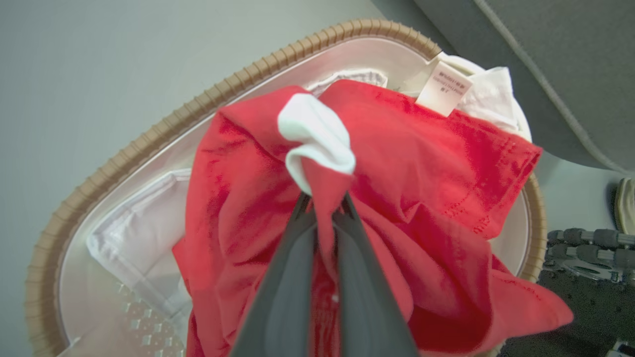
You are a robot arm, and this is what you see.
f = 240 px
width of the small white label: 2.6 cm
